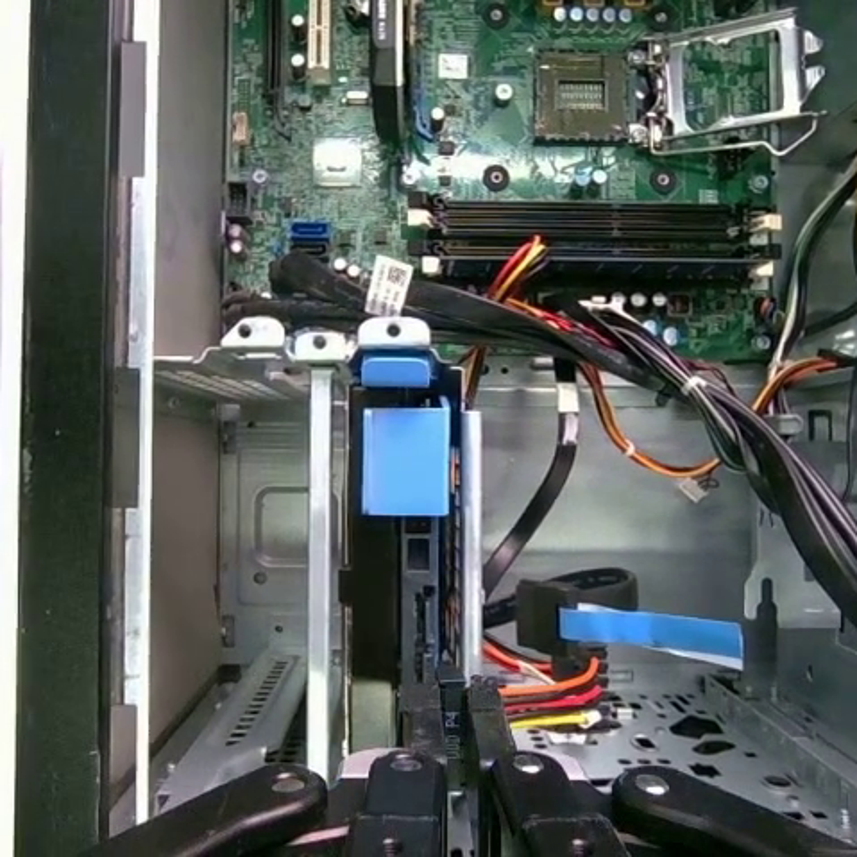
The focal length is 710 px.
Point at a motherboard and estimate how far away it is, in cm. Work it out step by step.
Position in the image: (430, 133)
Endpoints: (228, 179), (772, 179)
Apparent size = 772 - 228 = 544 px
Actual size: about 24.2 cm
Depth = focal length * actual size / apparent size = 710 * 24.2 / 544 = 31.6 cm
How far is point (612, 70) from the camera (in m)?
0.315
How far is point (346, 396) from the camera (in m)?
0.179
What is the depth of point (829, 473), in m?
0.255
